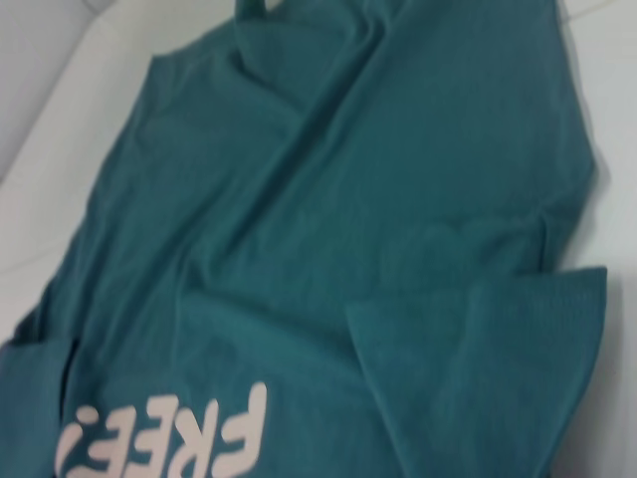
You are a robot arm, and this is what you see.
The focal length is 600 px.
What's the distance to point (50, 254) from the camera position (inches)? 25.5 in.
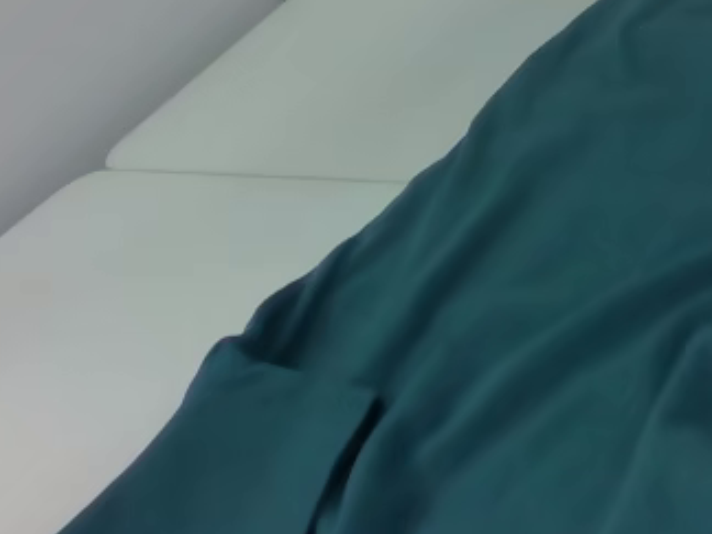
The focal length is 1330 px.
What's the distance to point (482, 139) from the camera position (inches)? 24.7 in.
